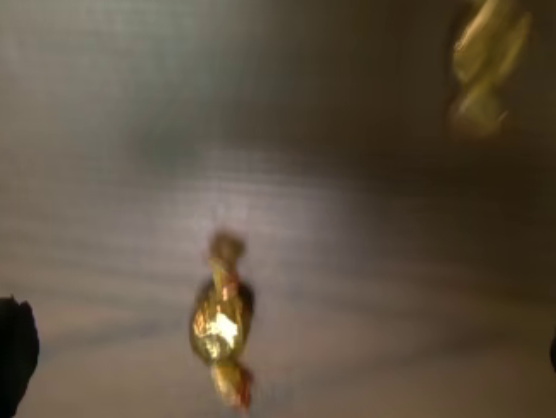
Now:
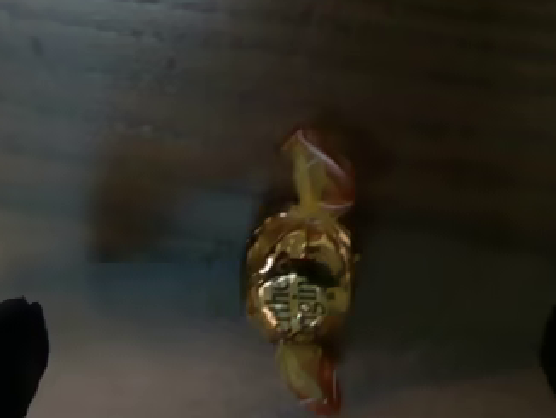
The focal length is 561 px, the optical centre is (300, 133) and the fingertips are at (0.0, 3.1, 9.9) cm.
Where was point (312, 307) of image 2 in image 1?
[225, 346]
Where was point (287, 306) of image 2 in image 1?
[212, 346]
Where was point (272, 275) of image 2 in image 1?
[203, 329]
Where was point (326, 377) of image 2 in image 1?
[241, 386]
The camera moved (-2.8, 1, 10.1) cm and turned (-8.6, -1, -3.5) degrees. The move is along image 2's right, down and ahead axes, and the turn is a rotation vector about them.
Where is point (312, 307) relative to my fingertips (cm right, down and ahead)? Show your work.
Same point in image 1: (225, 346)
Lens distortion: small
Without the rotation = (225, 346) rotated by (8.6, 1, 3.5) degrees = (228, 250)
Parallax in x = 228 - 312 = -84 px
Pixels from centre = 228 - 300 = -72 px
Depth = (focal length · move right - pixels from centre · move ahead) / parallax = (561 · (-2.8) - (-72) · 10.1) / (-84) = (-1570.8 - (-727.2)) / (-84) = -843.6 / (-84) = 10.0 cm
Right of the camera = (x - centre x) · depth / focal length = (312 - 300) · 10.0 / 561 = 0.2 cm
Down from the camera = (y - centre y) · depth / focal length = (307 - 133) · 10.0 / 561 = 3.1 cm
From the fingertips = (right, down, depth) - fingertips = (0.2, 3.1, 10.0) - (0.0, 3.1, 9.9) = (0.2, 0.0, 0.1) cm
Would the fingertips close on that exact spot? yes
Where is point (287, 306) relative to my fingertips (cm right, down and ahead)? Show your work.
Same point in image 1: (212, 346)
Lens distortion: small
Without the rotation = (212, 346) rotated by (8.6, 1, 3.5) degrees = (216, 249)
Parallax in x = 216 - 287 = -71 px
Pixels from centre = 216 - 300 = -84 px
Depth = (focal length · move right - pixels from centre · move ahead) / parallax = (561 · (-2.8) - (-84) · 10.1) / (-71) = (-1570.8 - (-848.4)) / (-71) = -722.4 / (-71) = 10.2 cm
Right of the camera = (x - centre x) · depth / focal length = (287 - 300) · 10.2 / 561 = -0.2 cm
Down from the camera = (y - centre y) · depth / focal length = (306 - 133) · 10.2 / 561 = 3.1 cm
From the fingertips = (right, down, depth) - fingertips = (-0.2, 3.1, 10.2) - (0.0, 3.1, 9.9) = (-0.2, 0.0, 0.3) cm
Would the fingertips close on that exact spot? yes
